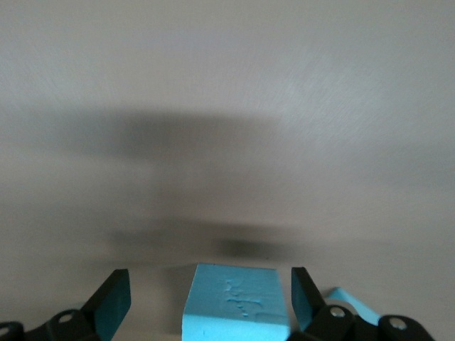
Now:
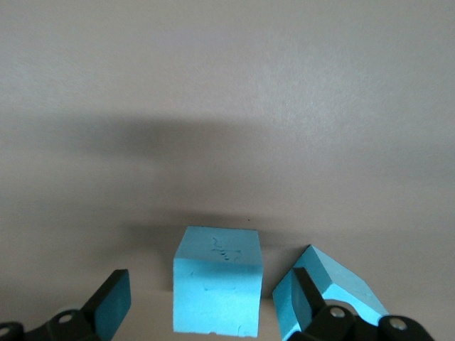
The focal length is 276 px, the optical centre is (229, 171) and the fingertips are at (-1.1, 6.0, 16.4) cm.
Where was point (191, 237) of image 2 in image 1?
[202, 281]
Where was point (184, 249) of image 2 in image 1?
[194, 300]
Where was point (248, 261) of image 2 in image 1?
[270, 319]
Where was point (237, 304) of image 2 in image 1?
out of view
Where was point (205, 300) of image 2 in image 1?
out of view
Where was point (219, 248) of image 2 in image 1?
[235, 298]
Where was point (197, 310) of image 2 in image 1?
out of view
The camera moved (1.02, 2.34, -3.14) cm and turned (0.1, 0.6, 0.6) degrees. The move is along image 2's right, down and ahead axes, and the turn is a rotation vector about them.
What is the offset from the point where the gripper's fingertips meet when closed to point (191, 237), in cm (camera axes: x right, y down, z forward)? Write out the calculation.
In image 1: (202, 281)
Lens distortion: small
Corrected for the turn = (202, 281) rotated by (-0.1, -0.6, -0.6) degrees = (200, 282)
Shift in y = 282 − 237 = 45 px
Pixels from centre = 282 − 171 = 111 px
Depth = (focal length × move down − pixels from centre × move ahead) ÷ shift = (276 × 2.34 − 111 × (-3.14)) ÷ 45 = (645.84 − (-348.54)) ÷ 45 = 994.38 ÷ 45 = 22.1 cm
Right of the camera = (x − centre x) × depth ÷ focal length = (191 − 229) × 22.1 ÷ 276 = -3.0 cm
Down from the camera = (y − centre y) × depth ÷ focal length = (237 − 171) × 22.1 ÷ 276 = 5.3 cm
Offset = (right, down, depth) − fingertips = (-3.0, 5.3, 22.1) − (-1.1, 6.0, 16.4) = (-1.9, -0.7, 5.7) cm
Between the fingers? no
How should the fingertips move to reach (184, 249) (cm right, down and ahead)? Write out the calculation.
In image 1: (194, 300)
Lens distortion: small
Corrected for the turn = (194, 300) rotated by (-0.1, -0.6, -0.6) degrees = (192, 301)
Shift in y = 301 − 249 = 52 px
Pixels from centre = 301 − 171 = 130 px
Depth = (focal length × move down − pixels from centre × move ahead) ÷ shift = (276 × 2.34 − 130 × (-3.14)) ÷ 52 = (645.84 − (-408.2)) ÷ 52 = 1054.04 ÷ 52 = 20.3 cm
Right of the camera = (x − centre x) × depth ÷ focal length = (184 − 229) × 20.3 ÷ 276 = -3.3 cm
Down from the camera = (y − centre y) × depth ÷ focal length = (249 − 171) × 20.3 ÷ 276 = 5.7 cm
Offset = (right, down, depth) − fingertips = (-3.3, 5.7, 20.3) − (-1.1, 6.0, 16.4) = (-2.2, -0.3, 3.9) cm
Between the fingers? no
